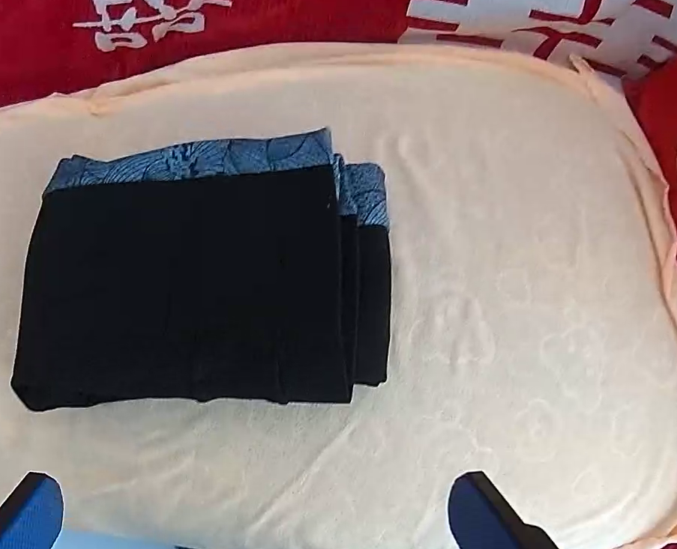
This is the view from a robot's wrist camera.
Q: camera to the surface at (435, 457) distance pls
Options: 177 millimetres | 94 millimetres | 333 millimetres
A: 333 millimetres
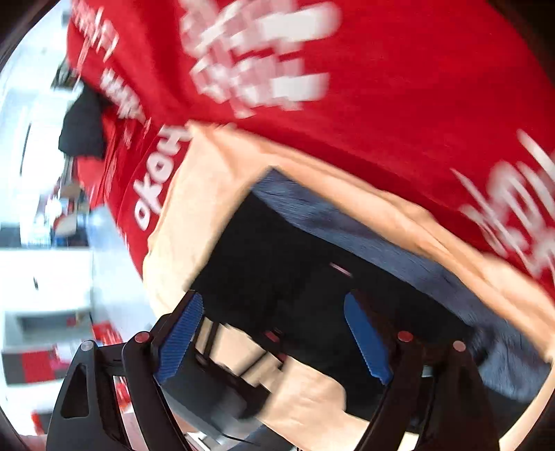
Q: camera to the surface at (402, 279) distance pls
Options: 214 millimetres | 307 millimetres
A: 214 millimetres
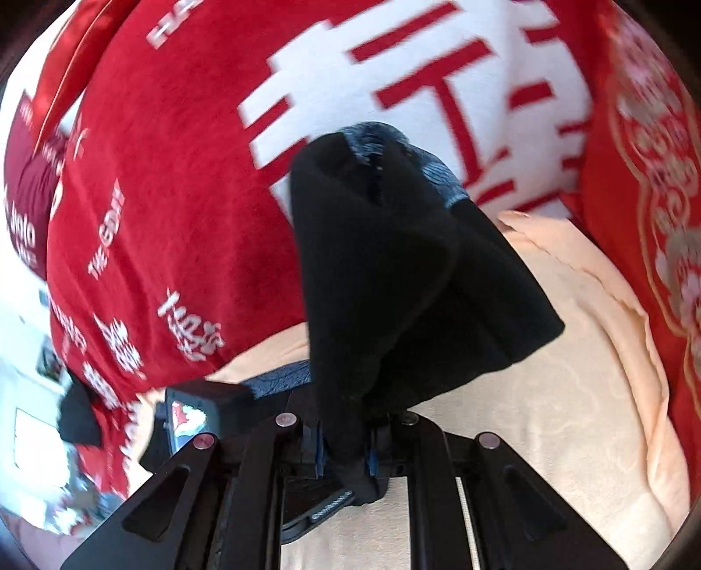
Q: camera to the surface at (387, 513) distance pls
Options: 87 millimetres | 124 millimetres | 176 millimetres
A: 176 millimetres
